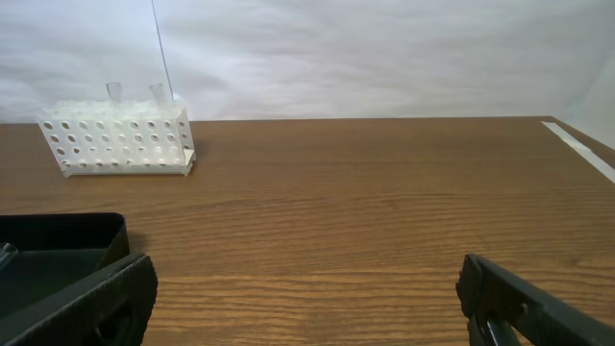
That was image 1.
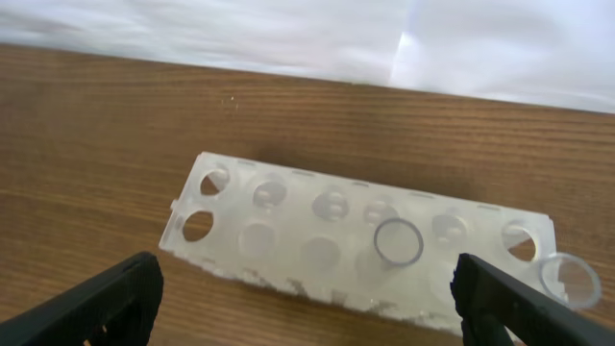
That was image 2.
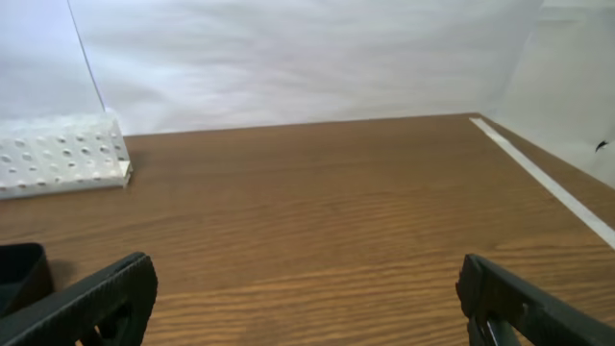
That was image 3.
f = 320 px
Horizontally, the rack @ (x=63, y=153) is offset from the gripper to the left.
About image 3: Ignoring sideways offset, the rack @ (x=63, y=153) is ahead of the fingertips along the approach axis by 25 cm.
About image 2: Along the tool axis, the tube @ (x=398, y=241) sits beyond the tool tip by 4 cm.
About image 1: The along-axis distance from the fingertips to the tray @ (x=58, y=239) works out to 15 cm.
